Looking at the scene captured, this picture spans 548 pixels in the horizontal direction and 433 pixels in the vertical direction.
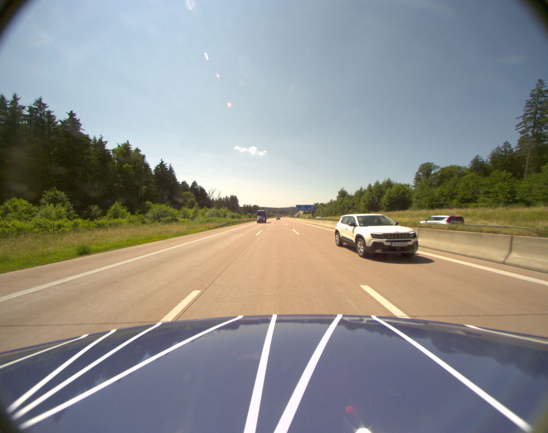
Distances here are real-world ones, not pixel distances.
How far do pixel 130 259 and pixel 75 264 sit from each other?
5.75 ft

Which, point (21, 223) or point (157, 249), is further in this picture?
point (21, 223)

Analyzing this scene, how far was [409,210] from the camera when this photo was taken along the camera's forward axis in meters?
53.7

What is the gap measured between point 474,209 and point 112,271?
52462 millimetres

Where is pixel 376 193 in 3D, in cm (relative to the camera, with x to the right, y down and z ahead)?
(3749, -939, 7086)

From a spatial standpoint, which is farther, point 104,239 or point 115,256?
point 104,239

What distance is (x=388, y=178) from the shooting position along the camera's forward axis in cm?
6909

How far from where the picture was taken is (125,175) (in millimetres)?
47083

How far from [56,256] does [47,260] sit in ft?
2.61

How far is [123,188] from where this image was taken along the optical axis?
47.4 meters

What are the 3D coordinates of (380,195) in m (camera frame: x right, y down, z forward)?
(39.11, -8.62, 71.73)

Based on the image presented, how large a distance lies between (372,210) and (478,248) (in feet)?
238

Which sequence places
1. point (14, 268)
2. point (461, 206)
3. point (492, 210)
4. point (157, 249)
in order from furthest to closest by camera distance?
point (461, 206)
point (492, 210)
point (157, 249)
point (14, 268)

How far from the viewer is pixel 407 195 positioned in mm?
58082

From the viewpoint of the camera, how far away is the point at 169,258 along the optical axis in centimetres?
828

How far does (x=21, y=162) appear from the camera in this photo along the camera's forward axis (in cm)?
3490

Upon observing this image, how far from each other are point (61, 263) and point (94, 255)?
190cm

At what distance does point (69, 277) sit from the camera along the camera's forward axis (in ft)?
19.1

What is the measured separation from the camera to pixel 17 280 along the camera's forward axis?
18.7 ft

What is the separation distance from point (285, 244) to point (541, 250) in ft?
28.8

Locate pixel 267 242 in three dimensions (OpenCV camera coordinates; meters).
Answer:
(-0.47, 1.52, 12.15)

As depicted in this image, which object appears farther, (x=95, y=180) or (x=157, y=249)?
(x=95, y=180)

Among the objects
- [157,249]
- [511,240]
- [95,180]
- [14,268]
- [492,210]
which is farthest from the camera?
[95,180]
